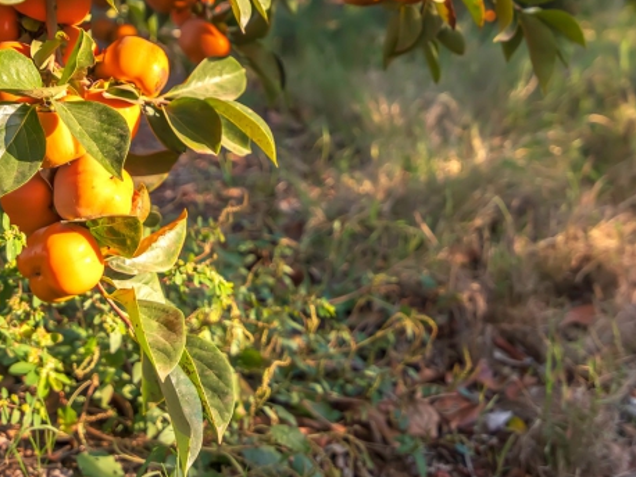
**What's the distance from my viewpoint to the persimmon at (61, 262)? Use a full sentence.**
From where the picture was taken, the persimmon at (61, 262) is about 89.1 centimetres away.

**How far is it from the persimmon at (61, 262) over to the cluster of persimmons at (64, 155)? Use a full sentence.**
A straight line from the persimmon at (61, 262) to the cluster of persimmons at (64, 155) would be 9.0 centimetres long.

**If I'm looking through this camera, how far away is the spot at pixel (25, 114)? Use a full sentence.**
Seen from the camera, the spot at pixel (25, 114) lies at a depth of 83.9 centimetres.

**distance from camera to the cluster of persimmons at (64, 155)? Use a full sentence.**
Looking through the camera, the cluster of persimmons at (64, 155) is about 88.9 centimetres away.

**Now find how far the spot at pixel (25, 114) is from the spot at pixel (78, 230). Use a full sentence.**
The actual distance between the spot at pixel (78, 230) and the spot at pixel (25, 114) is close to 12.9 centimetres.

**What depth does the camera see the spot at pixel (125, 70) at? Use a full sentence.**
Along the camera's viewing axis, the spot at pixel (125, 70) is 93.9 centimetres out.

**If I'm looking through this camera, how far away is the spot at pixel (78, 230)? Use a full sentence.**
The estimated depth of the spot at pixel (78, 230) from the camera is 91.6 centimetres.

